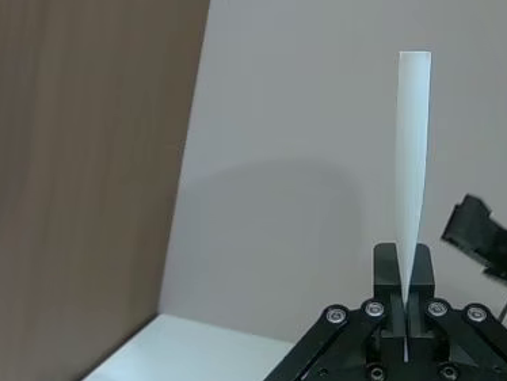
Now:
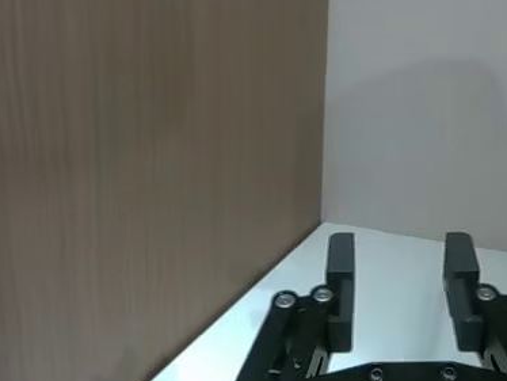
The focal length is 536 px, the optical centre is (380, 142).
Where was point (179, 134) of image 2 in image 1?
[0, 233]
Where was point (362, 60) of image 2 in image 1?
[221, 154]
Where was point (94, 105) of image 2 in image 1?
out of view
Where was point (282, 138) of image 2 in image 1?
[123, 230]
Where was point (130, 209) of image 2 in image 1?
out of view
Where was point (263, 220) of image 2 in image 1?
[88, 317]
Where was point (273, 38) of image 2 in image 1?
[127, 129]
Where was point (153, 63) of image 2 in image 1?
out of view
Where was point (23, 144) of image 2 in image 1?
out of view
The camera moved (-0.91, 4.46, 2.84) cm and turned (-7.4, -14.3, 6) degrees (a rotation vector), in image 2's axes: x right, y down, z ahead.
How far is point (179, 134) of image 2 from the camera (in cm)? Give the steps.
Same point in image 1: (0, 233)
Lens distortion: too large to triangulate
Depth ≈ 45.0 cm
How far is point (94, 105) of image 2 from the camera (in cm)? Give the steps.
Same point in image 1: out of view, so can't triangulate
Depth ≈ 35.6 cm
